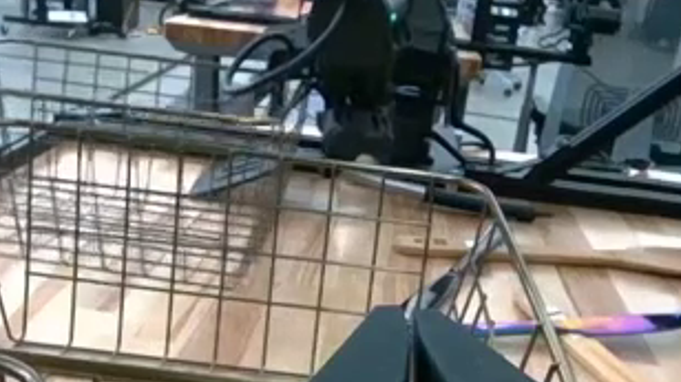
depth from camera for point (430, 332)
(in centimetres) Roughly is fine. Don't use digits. Ten centimetres.
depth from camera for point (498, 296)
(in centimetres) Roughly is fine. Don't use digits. Fifty-four centimetres.
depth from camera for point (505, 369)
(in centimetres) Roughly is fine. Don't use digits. Eight centimetres.
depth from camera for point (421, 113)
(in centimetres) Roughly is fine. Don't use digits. Seventy-five centimetres.
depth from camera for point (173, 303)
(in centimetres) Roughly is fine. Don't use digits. Forty-eight centimetres.
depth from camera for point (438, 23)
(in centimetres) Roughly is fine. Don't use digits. Seventy centimetres.
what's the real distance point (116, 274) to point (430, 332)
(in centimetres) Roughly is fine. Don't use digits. Forty-four centimetres.
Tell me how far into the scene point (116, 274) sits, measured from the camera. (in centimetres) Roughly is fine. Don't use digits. Fifty centimetres.
